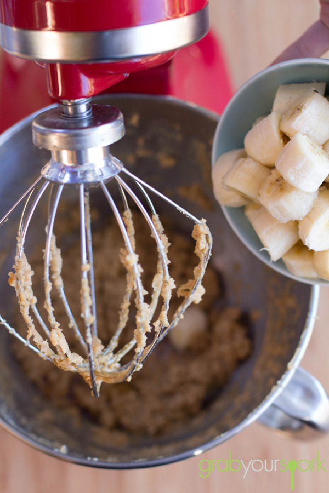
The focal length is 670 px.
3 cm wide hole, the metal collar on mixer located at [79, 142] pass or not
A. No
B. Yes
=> A.
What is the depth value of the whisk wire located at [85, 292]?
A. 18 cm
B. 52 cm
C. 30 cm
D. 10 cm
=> C.
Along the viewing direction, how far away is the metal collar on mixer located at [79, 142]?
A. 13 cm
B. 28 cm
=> B.
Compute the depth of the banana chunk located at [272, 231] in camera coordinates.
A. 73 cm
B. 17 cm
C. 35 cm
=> C.
